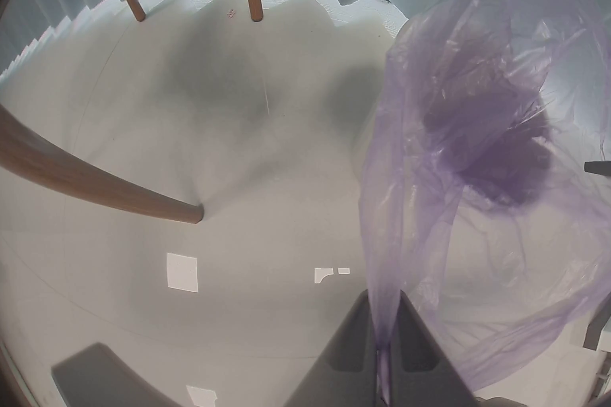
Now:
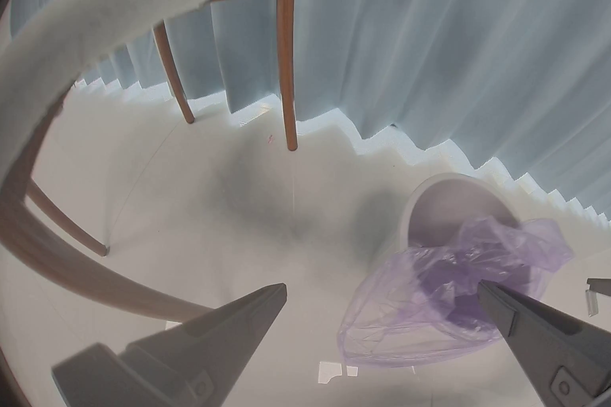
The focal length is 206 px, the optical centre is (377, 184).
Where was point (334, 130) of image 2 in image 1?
[307, 0]
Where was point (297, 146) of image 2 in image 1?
[262, 16]
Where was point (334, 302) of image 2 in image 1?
[313, 182]
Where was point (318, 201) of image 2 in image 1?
[289, 71]
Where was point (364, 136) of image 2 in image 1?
[343, 2]
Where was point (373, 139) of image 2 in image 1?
[354, 6]
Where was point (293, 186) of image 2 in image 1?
[259, 58]
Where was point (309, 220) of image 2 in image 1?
[279, 92]
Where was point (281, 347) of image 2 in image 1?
[256, 240]
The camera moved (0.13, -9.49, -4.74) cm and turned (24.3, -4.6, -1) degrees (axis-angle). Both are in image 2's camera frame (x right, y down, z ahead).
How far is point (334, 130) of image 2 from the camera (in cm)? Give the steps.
In image 1: (307, 0)
Lens distortion: too large to triangulate
Estimated depth ≈ 60.7 cm
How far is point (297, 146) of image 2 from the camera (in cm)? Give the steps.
In image 1: (262, 16)
Lens distortion: too large to triangulate
Estimated depth ≈ 52.5 cm
